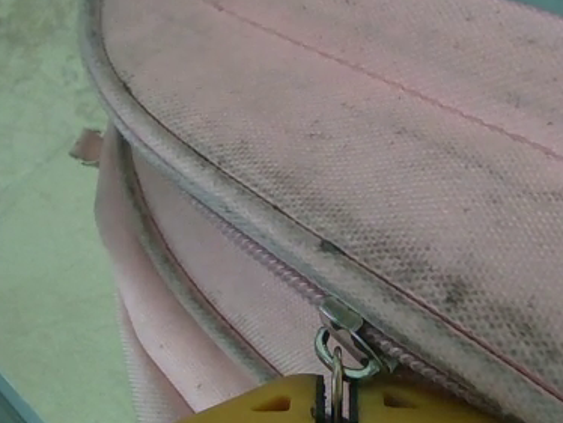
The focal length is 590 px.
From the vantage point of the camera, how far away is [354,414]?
77 mm

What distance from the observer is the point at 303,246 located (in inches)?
3.68

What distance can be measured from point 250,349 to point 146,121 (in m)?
0.050

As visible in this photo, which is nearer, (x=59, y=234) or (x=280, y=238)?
(x=280, y=238)

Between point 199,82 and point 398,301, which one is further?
point 199,82

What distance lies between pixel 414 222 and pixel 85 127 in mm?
230

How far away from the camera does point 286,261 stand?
3.79 inches

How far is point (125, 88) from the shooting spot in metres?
0.128

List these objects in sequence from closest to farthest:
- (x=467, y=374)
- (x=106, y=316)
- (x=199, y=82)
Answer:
(x=467, y=374), (x=199, y=82), (x=106, y=316)

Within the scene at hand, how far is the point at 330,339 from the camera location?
9.2cm

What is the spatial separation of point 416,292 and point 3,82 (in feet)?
1.008

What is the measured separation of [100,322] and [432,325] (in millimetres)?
208

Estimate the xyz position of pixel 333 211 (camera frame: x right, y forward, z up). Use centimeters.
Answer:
(0.8, 9.5, 0.0)

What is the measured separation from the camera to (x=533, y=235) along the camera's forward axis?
81 millimetres

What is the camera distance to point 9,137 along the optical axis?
0.317 meters

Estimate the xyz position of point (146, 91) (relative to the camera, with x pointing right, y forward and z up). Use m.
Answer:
(-0.028, 0.124, 0.025)

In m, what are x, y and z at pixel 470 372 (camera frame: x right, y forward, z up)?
(0.025, 0.076, -0.021)

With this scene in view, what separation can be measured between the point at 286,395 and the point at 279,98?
0.053m

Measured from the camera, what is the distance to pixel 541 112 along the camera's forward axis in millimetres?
87

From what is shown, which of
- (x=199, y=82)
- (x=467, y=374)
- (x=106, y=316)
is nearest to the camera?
(x=467, y=374)

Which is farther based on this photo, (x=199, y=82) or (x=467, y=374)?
(x=199, y=82)

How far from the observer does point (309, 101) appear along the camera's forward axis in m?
0.107

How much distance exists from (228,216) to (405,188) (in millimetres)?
32
